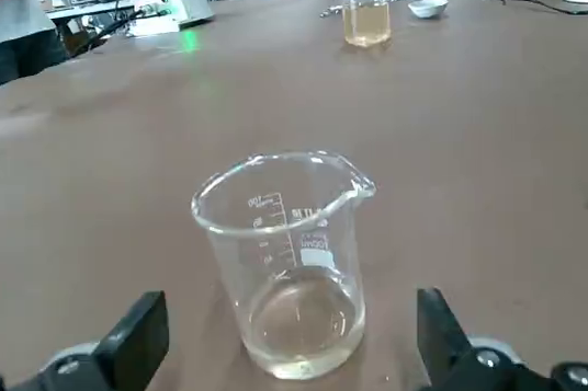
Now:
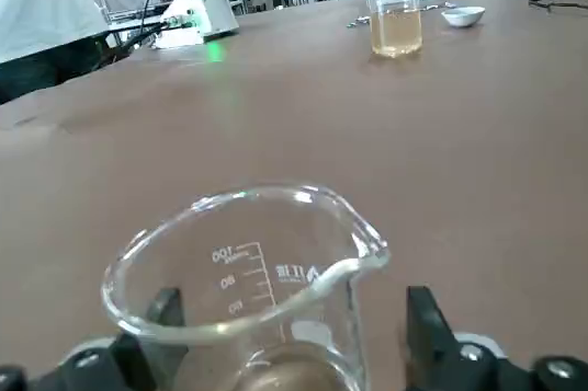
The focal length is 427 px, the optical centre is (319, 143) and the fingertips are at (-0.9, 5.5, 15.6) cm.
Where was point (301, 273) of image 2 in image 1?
[310, 214]
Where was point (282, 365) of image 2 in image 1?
[298, 282]
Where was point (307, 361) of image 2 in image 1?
[316, 279]
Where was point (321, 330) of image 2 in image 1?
[325, 255]
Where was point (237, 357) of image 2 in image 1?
[267, 271]
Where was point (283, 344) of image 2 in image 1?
[296, 268]
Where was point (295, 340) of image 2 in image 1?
[304, 265]
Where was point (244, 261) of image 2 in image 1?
[269, 206]
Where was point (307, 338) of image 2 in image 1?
[314, 263]
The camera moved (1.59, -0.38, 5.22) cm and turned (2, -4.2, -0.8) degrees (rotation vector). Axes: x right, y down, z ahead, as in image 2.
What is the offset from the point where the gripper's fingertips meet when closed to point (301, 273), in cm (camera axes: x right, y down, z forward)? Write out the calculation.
In image 1: (310, 214)
Lens distortion: small
Without the rotation = (310, 214) rotated by (-2, 4.2, 0.8) degrees = (340, 230)
Parallax in y = 230 - 273 = -43 px
Pixels from centre = 230 - 143 = 87 px
Depth = (focal length * move down - pixels from centre * move ahead) / parallax = (427 * (-0.38) - 87 * 5.22) / (-43) = (-162.26 - 454.14) / (-43) = -616.4 / (-43) = 14.3 cm
Right of the camera = (x - centre x) * depth / focal length = (301 - 319) * 14.3 / 427 = -0.6 cm
Down from the camera = (y - centre y) * depth / focal length = (273 - 143) * 14.3 / 427 = 4.4 cm
Offset = (right, down, depth) - fingertips = (-0.6, 4.4, 14.3) - (-0.9, 5.5, 15.6) = (0.3, -1.1, -1.3) cm
Would closing now pinch that exact spot? maybe
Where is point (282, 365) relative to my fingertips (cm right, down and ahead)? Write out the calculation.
In image 1: (298, 282)
Lens distortion: small
Without the rotation = (298, 282) rotated by (-2, 4.2, 0.8) degrees = (327, 298)
Parallax in y = 298 - 365 = -67 px
Pixels from centre = 298 - 143 = 155 px
Depth = (focal length * move down - pixels from centre * move ahead) / parallax = (427 * (-0.38) - 155 * 5.22) / (-67) = (-162.26 - 809.1) / (-67) = -971.36 / (-67) = 14.5 cm
Right of the camera = (x - centre x) * depth / focal length = (282 - 319) * 14.5 / 427 = -1.3 cm
Down from the camera = (y - centre y) * depth / focal length = (365 - 143) * 14.5 / 427 = 7.5 cm
Offset = (right, down, depth) - fingertips = (-1.3, 7.5, 14.5) - (-0.9, 5.5, 15.6) = (-0.4, 2.0, -1.1) cm
Would closing now pinch that exact spot? no
